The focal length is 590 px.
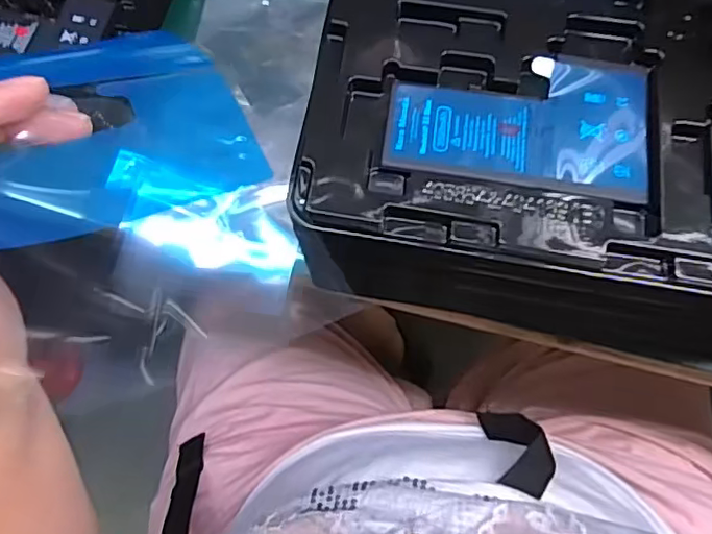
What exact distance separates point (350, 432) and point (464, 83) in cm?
28.9

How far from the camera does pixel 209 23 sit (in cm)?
40.5

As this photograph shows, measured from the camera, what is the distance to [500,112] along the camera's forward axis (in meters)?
0.237

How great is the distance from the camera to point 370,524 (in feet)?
1.079

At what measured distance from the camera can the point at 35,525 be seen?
0.241 meters

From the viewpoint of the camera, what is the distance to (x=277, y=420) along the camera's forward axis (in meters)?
0.512

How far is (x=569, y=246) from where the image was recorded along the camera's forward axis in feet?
0.741

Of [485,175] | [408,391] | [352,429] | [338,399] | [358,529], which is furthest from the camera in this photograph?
[408,391]

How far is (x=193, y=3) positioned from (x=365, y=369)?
0.368 meters

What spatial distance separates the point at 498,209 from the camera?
0.735 feet

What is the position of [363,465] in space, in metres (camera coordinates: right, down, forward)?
(0.003, 0.121, 0.398)

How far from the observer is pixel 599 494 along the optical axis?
0.405 metres

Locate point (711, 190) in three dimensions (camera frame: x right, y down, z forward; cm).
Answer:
(13.5, -3.1, 23.2)

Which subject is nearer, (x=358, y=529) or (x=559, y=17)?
(x=559, y=17)

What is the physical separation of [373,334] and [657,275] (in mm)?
711

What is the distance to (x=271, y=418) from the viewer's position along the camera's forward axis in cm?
51.5

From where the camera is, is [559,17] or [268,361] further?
[268,361]

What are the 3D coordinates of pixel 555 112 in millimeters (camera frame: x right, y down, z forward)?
(80, -64, 238)

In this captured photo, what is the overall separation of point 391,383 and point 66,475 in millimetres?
382

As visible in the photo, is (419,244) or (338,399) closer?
(419,244)

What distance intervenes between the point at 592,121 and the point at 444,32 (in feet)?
0.237

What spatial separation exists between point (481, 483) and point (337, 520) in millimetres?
90

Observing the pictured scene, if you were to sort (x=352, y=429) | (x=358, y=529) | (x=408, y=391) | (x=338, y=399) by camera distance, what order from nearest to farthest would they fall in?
1. (x=358, y=529)
2. (x=352, y=429)
3. (x=338, y=399)
4. (x=408, y=391)
